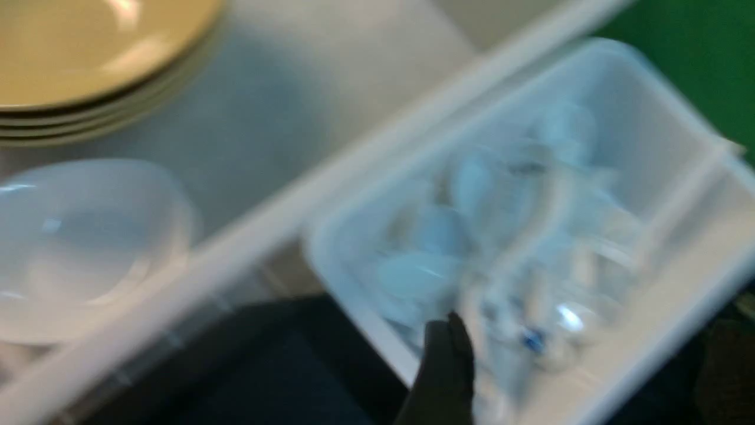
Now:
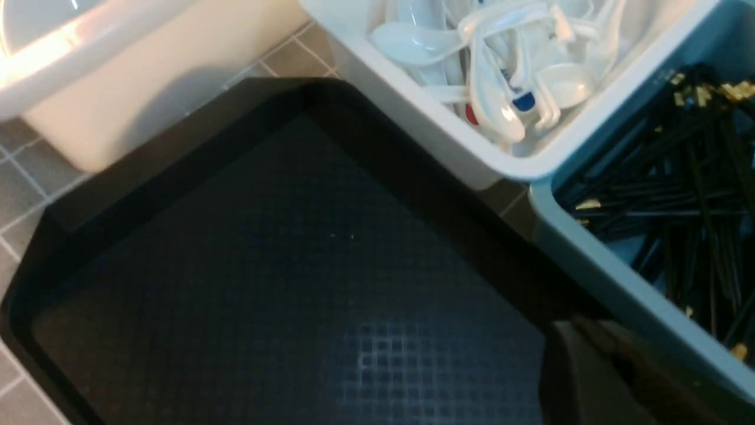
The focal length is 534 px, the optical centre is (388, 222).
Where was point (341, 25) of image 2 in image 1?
[349, 290]
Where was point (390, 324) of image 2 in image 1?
out of view
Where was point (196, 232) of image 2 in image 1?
out of view
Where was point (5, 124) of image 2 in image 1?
out of view
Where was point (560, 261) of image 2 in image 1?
out of view
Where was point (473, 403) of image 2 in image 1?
out of view
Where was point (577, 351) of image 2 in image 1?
on the gripper
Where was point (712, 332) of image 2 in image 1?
out of view
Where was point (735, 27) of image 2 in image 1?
out of view
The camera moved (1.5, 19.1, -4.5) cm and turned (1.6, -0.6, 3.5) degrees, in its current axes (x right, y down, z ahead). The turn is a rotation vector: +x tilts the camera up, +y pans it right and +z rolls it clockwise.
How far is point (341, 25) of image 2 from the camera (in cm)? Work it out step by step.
Same point in image 1: (349, 290)
Lens distortion: small
Without the rotation = (349, 290) rotated by (-1.6, 0.6, -3.5) degrees = (359, 307)
Shift in y = 307 - 25 = 282 px
Pixels from centre = 307 - 222 = 85 px
Depth = (focal length × move down - pixels from centre × move ahead) / shift = (534 × 19.1 - 85 × (-4.5)) / 282 = (10199.4 - (-382.5)) / 282 = 10581.9 / 282 = 37.5 cm
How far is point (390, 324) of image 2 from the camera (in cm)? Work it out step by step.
Same point in image 1: out of view, so can't triangulate
Estimated depth ≈ 40.5 cm
